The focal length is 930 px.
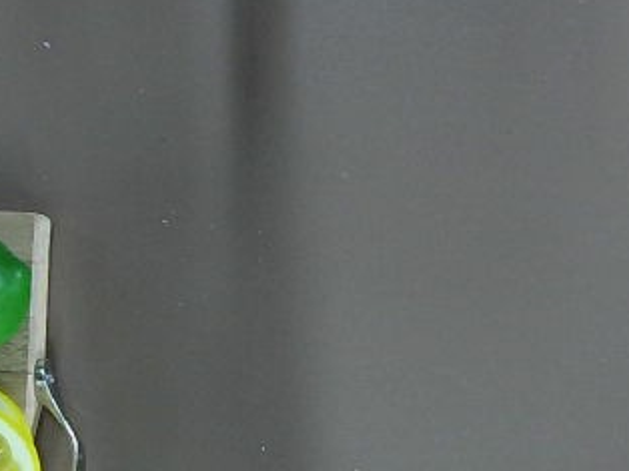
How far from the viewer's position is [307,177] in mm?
384

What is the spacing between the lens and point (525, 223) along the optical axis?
377 millimetres

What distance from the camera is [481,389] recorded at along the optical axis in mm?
374

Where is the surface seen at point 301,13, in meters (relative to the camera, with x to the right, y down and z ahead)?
(-0.005, -0.093, 0.389)

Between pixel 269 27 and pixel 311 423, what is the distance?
166mm

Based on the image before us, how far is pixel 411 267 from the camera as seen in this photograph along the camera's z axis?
37.9 centimetres

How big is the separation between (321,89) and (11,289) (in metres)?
0.15

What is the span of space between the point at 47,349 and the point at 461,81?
0.675 feet

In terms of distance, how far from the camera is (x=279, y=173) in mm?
385

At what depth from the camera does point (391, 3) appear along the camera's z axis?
38.6cm

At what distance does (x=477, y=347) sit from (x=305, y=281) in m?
0.07

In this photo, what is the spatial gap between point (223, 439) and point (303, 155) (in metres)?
0.12

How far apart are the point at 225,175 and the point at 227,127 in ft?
0.07

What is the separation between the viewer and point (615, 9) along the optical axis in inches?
14.93

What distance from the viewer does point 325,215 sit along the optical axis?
38.3 cm

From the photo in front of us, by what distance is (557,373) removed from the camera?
14.65 inches

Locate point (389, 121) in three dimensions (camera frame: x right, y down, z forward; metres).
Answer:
(0.031, -0.047, 0.383)

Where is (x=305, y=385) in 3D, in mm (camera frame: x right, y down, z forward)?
(-4, 62, 379)
